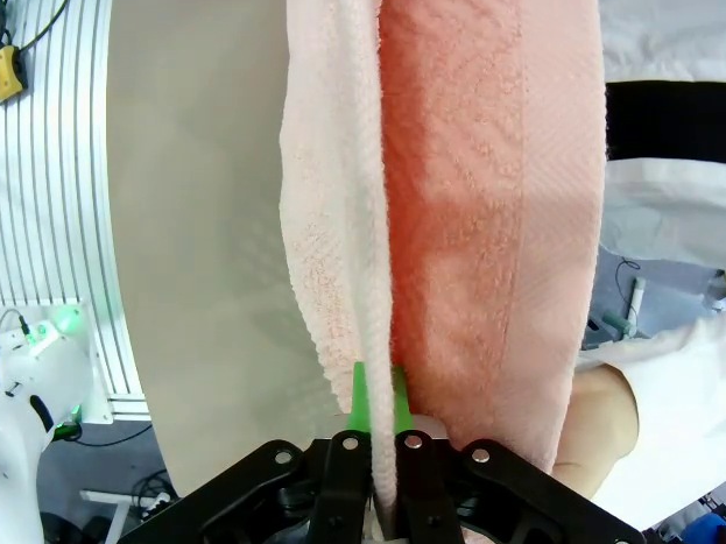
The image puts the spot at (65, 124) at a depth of 52 cm.
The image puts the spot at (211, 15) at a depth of 40 cm.
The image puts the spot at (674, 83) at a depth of 34 cm.
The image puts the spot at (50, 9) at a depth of 45 cm.
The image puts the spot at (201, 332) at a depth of 51 cm.
